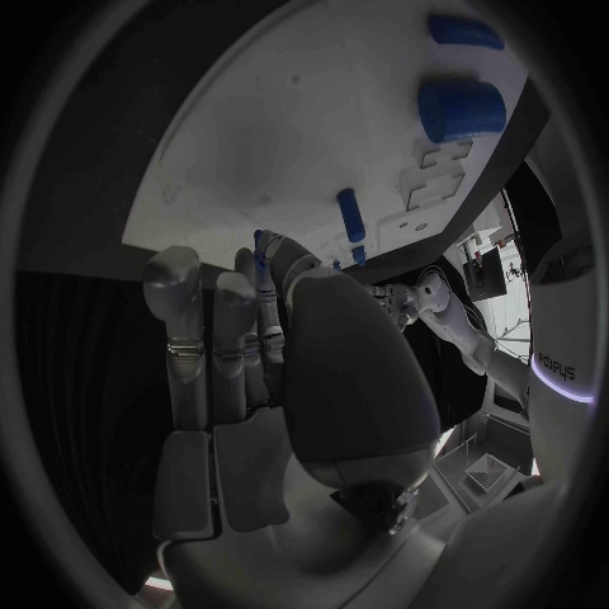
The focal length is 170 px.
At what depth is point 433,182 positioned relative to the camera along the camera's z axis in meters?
0.120

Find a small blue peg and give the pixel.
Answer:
[263, 245]

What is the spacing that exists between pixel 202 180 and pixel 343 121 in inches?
3.53

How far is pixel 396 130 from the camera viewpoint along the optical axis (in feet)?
0.293

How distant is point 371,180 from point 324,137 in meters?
0.080

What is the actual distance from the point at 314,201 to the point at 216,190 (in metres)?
0.080

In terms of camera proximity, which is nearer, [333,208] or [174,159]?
[174,159]

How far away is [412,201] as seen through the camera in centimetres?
14.5

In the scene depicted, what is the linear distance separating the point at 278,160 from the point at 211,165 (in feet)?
0.136

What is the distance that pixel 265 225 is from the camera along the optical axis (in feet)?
0.529

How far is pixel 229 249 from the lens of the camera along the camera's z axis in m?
0.198

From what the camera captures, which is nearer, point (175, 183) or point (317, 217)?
point (175, 183)

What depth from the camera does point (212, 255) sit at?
0.654 ft

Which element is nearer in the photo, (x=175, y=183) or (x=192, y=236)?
(x=175, y=183)

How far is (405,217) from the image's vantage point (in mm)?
204

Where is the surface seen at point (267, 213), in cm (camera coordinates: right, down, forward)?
(-3.0, -6.4, 14.2)

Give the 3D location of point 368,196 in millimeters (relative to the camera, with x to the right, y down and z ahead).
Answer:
(73, -93, 162)

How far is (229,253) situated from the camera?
0.205 meters
